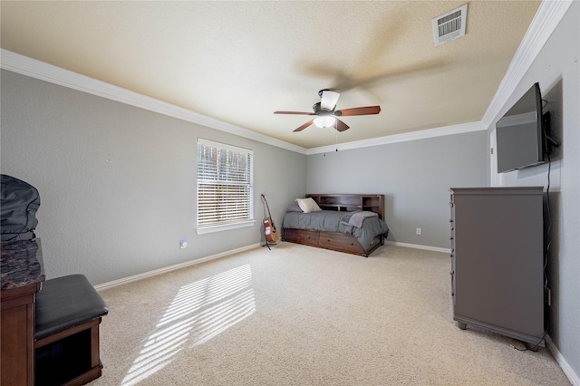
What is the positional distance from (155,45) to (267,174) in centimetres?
312

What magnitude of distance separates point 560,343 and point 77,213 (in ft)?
13.7

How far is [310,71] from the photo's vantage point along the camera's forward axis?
7.29 feet

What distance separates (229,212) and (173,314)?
219 cm

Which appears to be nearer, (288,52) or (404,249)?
(288,52)

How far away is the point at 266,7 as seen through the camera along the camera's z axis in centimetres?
147

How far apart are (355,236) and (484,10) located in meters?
3.11

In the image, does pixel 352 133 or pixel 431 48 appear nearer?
pixel 431 48

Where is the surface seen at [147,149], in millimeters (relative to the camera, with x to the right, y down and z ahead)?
(-1897, -584, 2924)

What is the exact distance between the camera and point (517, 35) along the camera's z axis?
1742 mm

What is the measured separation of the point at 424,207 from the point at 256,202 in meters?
3.33

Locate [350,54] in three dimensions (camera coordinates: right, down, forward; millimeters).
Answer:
(535, -1228, 1954)

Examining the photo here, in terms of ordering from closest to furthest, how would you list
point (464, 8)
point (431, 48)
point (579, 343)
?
point (579, 343) < point (464, 8) < point (431, 48)

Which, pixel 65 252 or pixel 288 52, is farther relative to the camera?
pixel 65 252

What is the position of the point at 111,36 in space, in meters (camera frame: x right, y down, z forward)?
(-1.43, -1.25, 1.76)

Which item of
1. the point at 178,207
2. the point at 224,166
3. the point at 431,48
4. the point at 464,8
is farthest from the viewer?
the point at 224,166

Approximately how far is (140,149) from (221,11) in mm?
2113

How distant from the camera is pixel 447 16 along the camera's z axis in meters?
1.55

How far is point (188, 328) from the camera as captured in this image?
71.3 inches

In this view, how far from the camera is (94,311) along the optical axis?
128 centimetres

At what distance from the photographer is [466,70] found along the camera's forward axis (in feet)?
7.30

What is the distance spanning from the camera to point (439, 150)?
420 cm

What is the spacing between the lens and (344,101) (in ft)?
9.77
